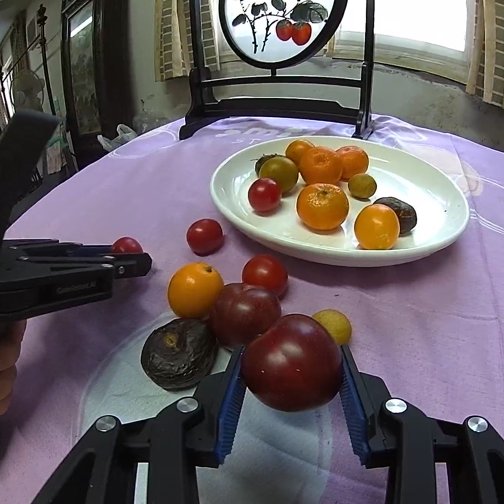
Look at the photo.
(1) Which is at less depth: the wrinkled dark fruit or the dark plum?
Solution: dark plum
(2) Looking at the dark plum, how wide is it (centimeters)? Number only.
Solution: 3.7
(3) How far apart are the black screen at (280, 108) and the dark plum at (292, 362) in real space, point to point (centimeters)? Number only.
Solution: 50.0
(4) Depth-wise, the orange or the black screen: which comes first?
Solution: orange
